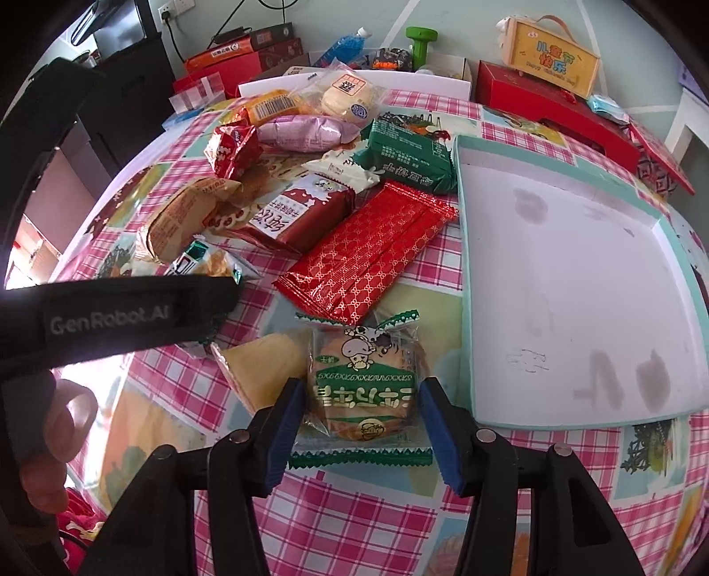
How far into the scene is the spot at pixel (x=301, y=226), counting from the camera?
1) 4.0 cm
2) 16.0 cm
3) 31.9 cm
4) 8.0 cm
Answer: 2
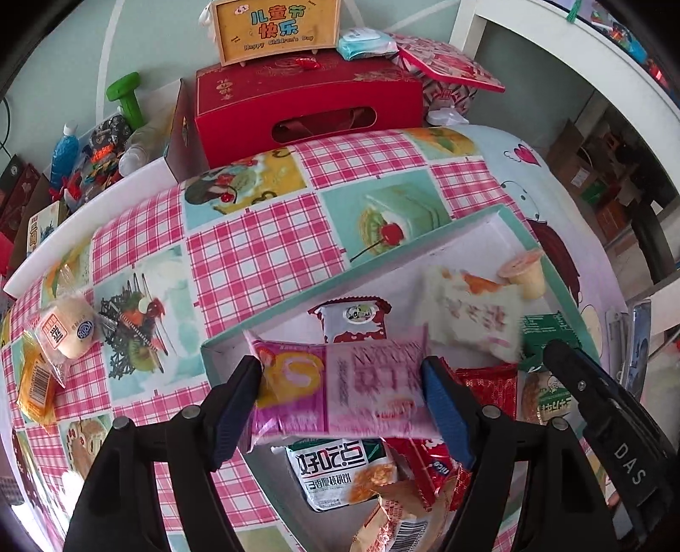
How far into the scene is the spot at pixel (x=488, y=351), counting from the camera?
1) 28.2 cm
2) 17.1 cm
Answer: 2
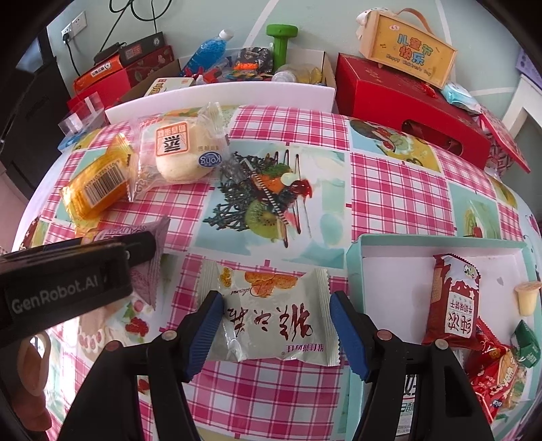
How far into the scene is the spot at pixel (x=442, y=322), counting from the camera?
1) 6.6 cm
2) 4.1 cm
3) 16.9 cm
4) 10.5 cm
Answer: 4
